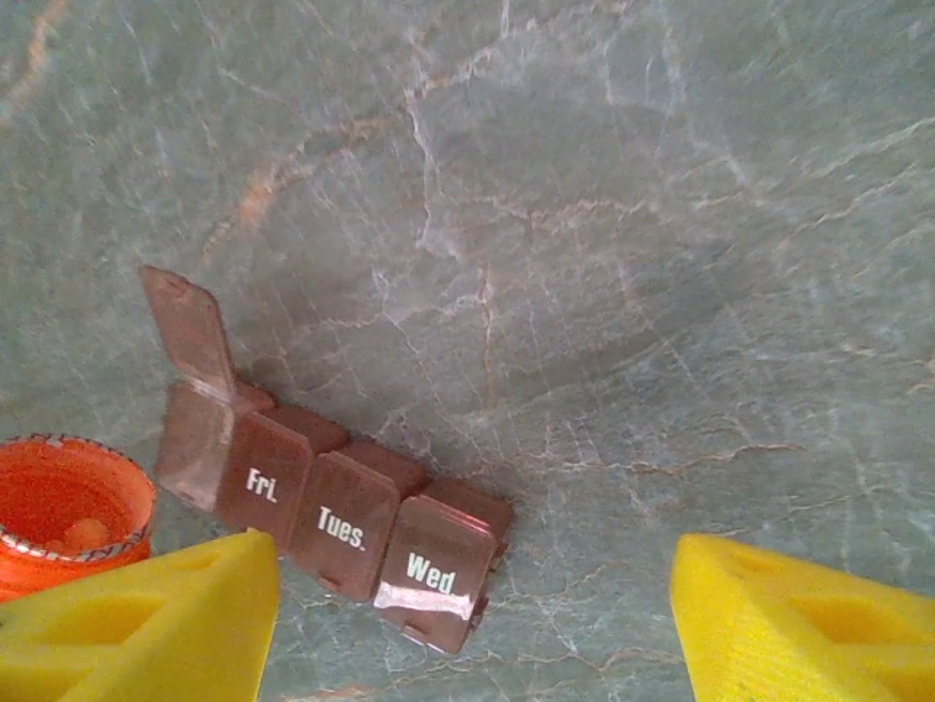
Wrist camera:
To pass between the cap located at (446, 547) and the orange cylindrical bottle located at (76, 500) without going around either, which side of the cap located at (446, 547) should the fingers skim past, left or right?

left

Tapping the cap located at (446, 547) on its left side as the camera sees it: will that move the cap located at (446, 547) away from the orange cylindrical bottle located at (76, 500)?

yes

